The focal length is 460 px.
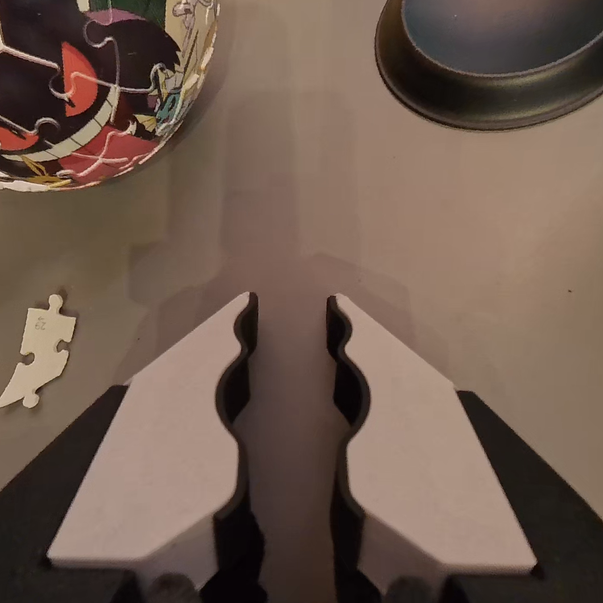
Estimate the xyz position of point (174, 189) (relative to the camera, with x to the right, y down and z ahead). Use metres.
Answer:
(-0.053, -0.043, 0.191)

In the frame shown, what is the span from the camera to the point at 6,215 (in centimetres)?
21.0

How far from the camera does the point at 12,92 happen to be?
120 millimetres

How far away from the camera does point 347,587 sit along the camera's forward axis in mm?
124

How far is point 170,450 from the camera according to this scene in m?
0.077

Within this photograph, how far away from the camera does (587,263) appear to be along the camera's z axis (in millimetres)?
142

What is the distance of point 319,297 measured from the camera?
159 mm

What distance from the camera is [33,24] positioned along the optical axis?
4.43 inches

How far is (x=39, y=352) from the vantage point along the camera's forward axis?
177 mm

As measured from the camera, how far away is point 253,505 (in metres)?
0.139
